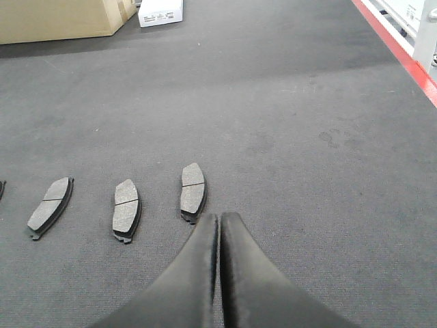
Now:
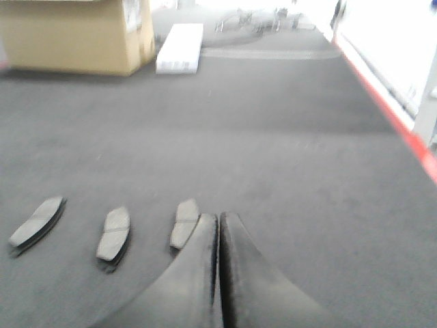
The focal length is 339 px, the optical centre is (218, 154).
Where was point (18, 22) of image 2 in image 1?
out of view
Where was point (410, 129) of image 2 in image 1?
[410, 56]
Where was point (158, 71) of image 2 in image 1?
[141, 24]
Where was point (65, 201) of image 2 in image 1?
[72, 180]
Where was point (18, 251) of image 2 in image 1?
[39, 233]
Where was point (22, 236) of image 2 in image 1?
[39, 219]
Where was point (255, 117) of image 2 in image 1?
[249, 64]
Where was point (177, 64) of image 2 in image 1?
[160, 14]
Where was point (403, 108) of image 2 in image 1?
[403, 33]
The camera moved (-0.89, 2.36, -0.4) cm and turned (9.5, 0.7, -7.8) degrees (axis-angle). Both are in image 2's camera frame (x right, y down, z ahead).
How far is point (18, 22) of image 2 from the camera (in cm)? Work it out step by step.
In image 1: out of view, so can't triangulate
Depth ≈ 112.0 cm
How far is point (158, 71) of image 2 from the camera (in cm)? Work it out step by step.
In image 1: (141, 24)
Lens distortion: small
With the camera's turn undone = (141, 24) rotated by (-9.5, -0.7, 7.8) degrees = (154, 76)
Shift in y = 76 − 71 = 5 px, too small to triangulate
Depth ≈ 117.8 cm
